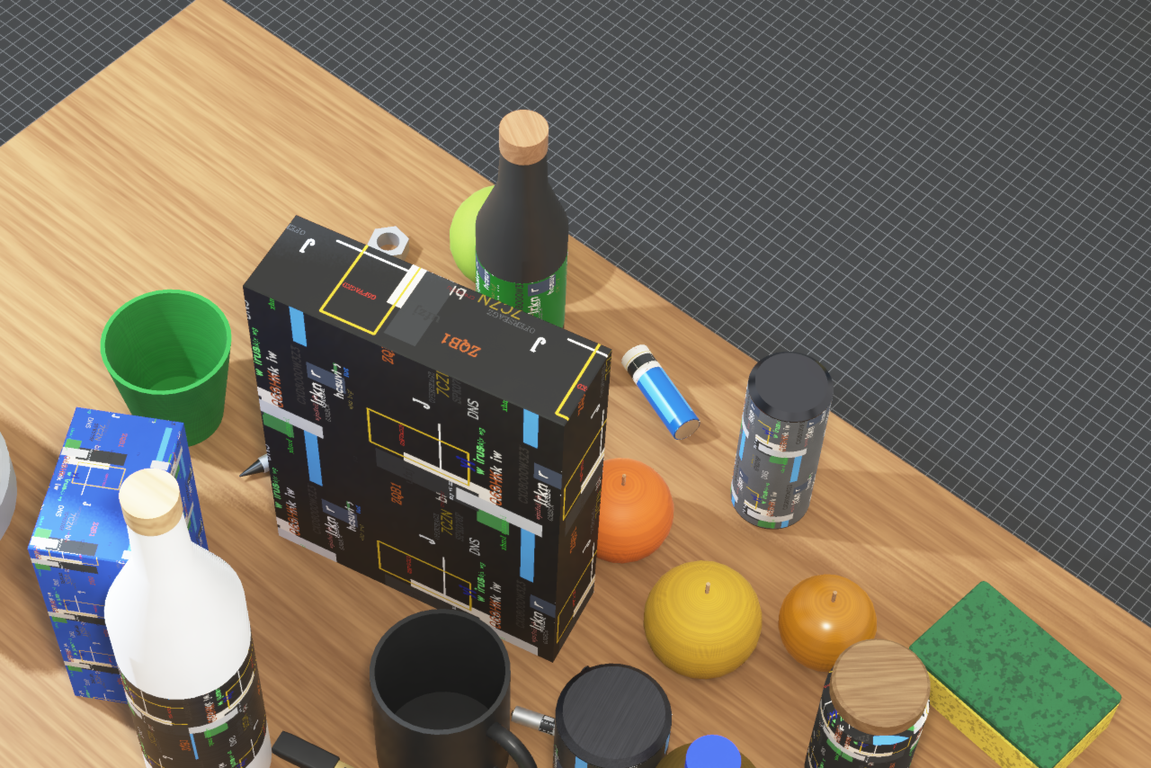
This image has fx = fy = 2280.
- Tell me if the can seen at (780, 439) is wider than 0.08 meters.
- no
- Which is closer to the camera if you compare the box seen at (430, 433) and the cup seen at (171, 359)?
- Should be the box.
